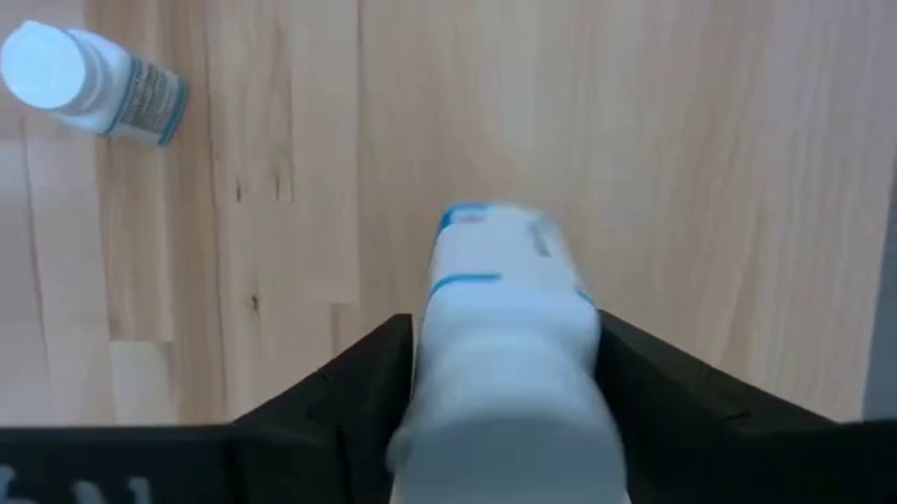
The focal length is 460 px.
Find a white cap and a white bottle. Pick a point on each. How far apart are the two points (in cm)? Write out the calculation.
White cap: pixel (45, 70), depth ≈ 21.1 cm
White bottle: pixel (73, 74), depth ≈ 21.2 cm
Offset in the image plane ≈ 1.2 cm
Depth offset = 21.2 - 21.1 = 0.1 cm
Total distance = √(offset in the image plane² + depth offset²) = √(1.2² + 0.1²) = 1.2 cm
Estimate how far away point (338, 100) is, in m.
0.296
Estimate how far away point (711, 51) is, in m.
0.299
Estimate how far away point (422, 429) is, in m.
0.075
